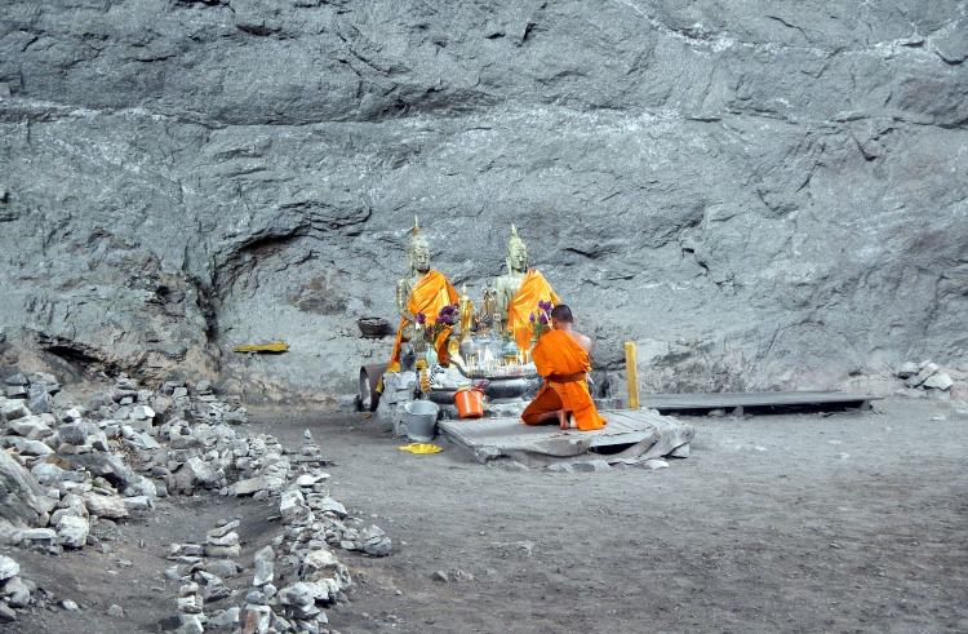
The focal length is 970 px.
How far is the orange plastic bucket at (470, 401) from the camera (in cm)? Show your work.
Edge pixels: (469, 387), (469, 418)
True size ≈ 29.0 cm
Size in the image = 418 - 387 = 31 px
Depth = focal length · true size / size in the image = 970 · 29.0 / 31 = 907.4 cm
